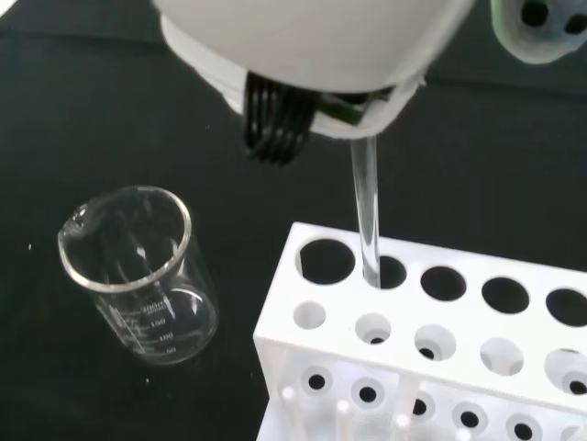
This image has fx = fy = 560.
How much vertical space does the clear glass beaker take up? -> about 3.8 in
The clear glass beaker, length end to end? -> about 4.3 in
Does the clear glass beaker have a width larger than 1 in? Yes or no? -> yes
